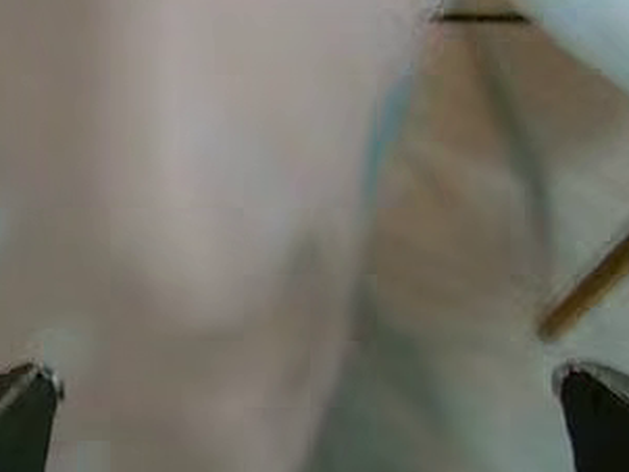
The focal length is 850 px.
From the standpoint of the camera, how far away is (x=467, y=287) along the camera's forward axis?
819mm

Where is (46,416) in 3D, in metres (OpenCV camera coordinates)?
(-0.034, 0.023, 0.106)

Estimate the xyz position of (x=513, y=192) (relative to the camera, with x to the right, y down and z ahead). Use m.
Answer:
(0.194, -0.041, 0.865)

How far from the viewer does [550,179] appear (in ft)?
2.889

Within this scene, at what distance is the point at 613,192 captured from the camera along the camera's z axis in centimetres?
89.0

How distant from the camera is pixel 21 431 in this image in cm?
9.4

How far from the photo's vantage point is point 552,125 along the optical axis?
0.902 meters

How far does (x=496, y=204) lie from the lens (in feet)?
2.799

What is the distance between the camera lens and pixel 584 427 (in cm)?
10.8

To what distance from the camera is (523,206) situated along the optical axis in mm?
862

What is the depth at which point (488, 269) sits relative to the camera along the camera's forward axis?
82.9 cm
